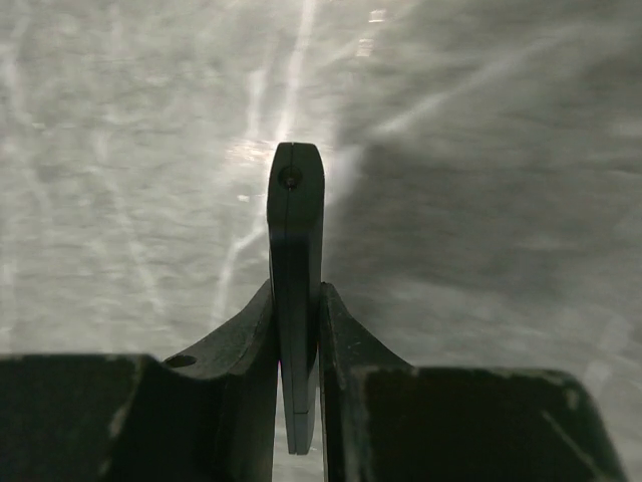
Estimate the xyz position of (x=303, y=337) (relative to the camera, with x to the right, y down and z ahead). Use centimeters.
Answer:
(-0.4, 2.6, 10.8)

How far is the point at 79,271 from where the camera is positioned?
21.9cm

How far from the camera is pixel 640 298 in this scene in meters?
0.14

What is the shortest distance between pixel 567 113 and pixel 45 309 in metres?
0.29

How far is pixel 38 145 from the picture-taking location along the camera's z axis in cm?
18.3

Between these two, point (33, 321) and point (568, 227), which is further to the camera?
point (33, 321)

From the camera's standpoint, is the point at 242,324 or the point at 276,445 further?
the point at 276,445

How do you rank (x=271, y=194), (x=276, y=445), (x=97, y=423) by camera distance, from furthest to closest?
(x=276, y=445)
(x=271, y=194)
(x=97, y=423)

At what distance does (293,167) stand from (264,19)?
70mm

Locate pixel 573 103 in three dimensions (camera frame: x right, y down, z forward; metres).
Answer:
(0.078, -0.043, 0.120)

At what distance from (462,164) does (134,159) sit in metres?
0.14

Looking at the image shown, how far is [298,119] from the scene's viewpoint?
0.14m

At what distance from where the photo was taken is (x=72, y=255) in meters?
0.21

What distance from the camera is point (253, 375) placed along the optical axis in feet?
0.24

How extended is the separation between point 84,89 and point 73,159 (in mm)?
35

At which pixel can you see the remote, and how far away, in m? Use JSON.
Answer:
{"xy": [296, 231], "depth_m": 0.085}

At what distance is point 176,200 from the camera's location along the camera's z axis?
0.581ft

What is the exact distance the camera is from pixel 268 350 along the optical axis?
0.09m
